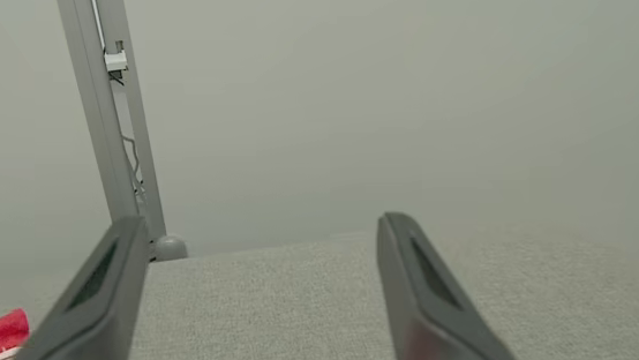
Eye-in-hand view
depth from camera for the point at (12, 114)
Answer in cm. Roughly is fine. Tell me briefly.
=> The camera sees the point at (12, 114) at a depth of 62 cm.
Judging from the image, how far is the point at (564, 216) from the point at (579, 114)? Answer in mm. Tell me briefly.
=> A string stretched from the point at (564, 216) to the point at (579, 114) would measure 144 mm.
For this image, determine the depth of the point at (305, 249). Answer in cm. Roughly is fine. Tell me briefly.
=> Relative to the camera, the point at (305, 249) sits at a depth of 47 cm.
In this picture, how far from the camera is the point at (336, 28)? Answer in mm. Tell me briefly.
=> The point at (336, 28) is at a depth of 661 mm.
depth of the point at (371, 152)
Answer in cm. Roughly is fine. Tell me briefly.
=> From the lens, the point at (371, 152) is about 73 cm away.
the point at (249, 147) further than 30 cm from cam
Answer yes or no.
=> Yes
